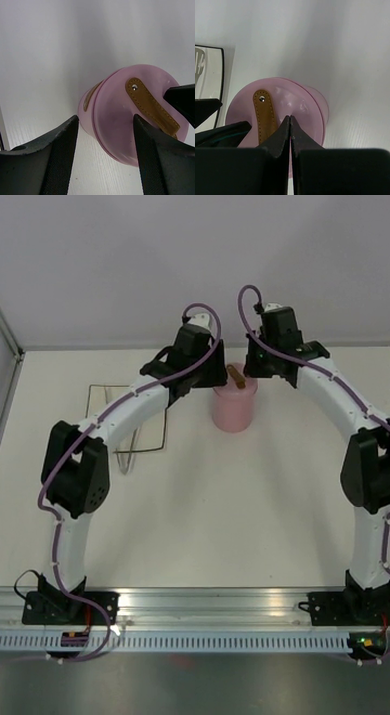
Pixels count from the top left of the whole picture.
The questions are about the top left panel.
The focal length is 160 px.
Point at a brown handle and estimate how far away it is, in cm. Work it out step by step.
Position in the image: (150, 105)
Opposite edges: (127, 81), (177, 138)
Size in pixels = √((177 − 127)² + (138 − 81)²) = 76 px
Physical size ≈ 7.5 cm
Distance = focal length × physical size ÷ size in pixels = 160 × 7.5 ÷ 76 = 15.8 cm
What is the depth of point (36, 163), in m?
0.06
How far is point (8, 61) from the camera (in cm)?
26.4
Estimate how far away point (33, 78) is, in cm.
27.4
